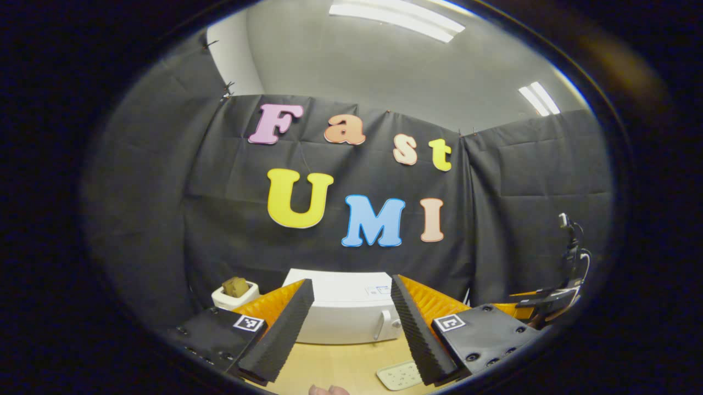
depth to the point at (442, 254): 107.8 centimetres
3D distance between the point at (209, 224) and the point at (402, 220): 113.0 centimetres
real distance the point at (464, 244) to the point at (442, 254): 21.3 centimetres
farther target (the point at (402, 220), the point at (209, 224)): the point at (402, 220)
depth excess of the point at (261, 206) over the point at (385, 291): 25.9 centimetres
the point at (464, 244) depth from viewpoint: 109.5 centimetres
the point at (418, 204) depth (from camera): 108.4 centimetres
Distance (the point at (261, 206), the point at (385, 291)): 75.2 centimetres
